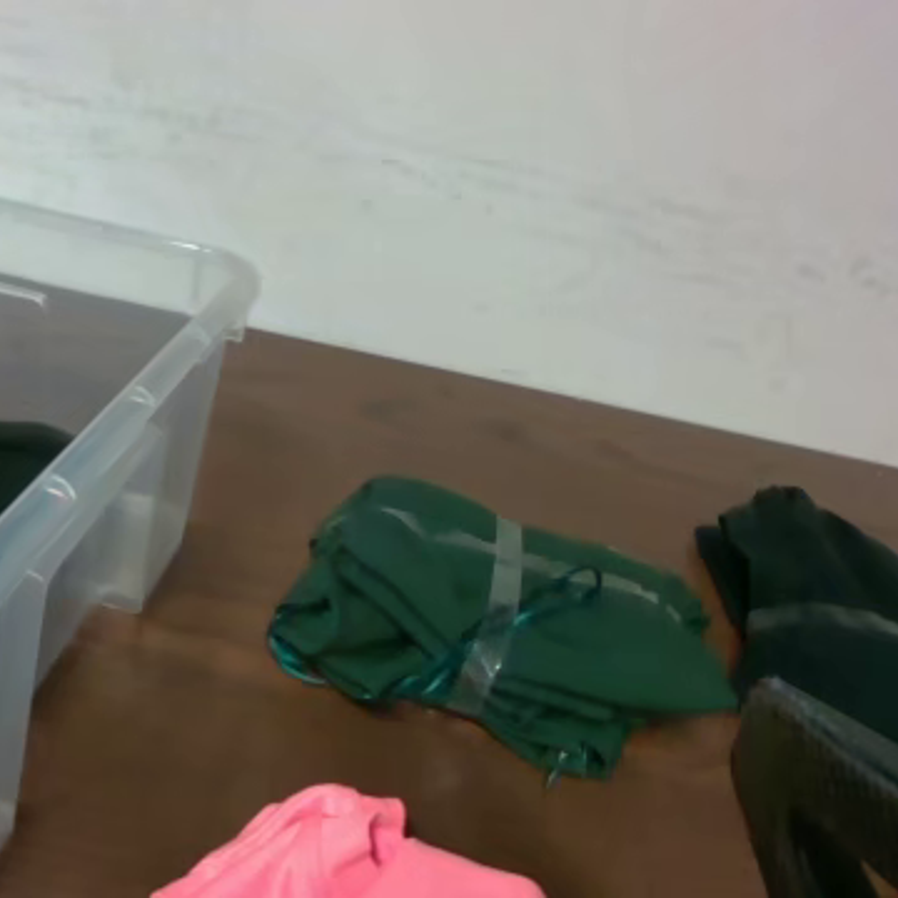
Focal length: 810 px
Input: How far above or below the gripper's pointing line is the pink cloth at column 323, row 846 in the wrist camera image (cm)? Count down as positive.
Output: 13.0
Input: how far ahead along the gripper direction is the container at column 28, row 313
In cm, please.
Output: 28.3
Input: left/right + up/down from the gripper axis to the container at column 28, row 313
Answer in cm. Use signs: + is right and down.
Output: -14.0, 2.6
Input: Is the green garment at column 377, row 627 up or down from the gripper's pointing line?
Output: down
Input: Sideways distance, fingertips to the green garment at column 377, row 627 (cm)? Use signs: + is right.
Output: 1.6
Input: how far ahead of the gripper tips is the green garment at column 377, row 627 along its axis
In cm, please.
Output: 18.5
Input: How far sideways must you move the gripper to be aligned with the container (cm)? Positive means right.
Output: -14.0
